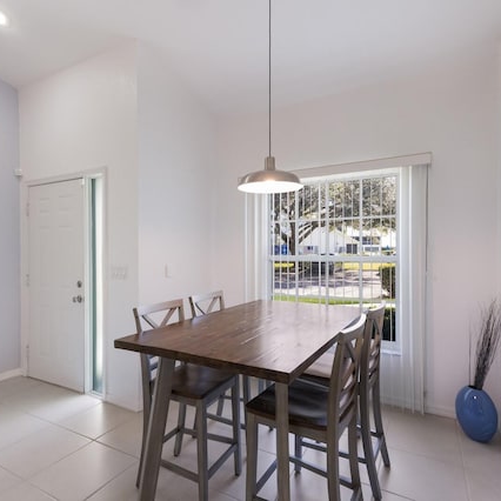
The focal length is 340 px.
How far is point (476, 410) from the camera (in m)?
2.346
